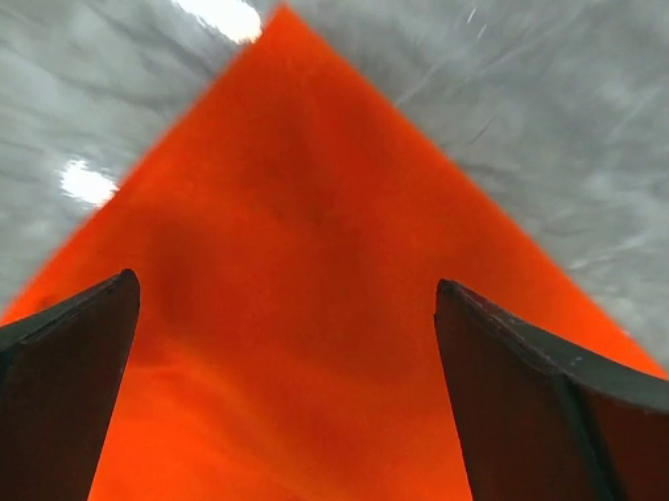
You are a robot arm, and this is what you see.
How far is the spot at pixel (334, 124) from where the picture was taken (cm)? Round it. Say it as you would aloud. Answer: Sixteen centimetres
What's the distance from my viewpoint to the spot at pixel (173, 169) (cm)? Round it. Say it as you would aloud. Answer: Sixteen centimetres
What's the camera depth reading for the spot at pixel (133, 372) (cm)? Round it. Say it as you would aloud. Answer: Eighteen centimetres
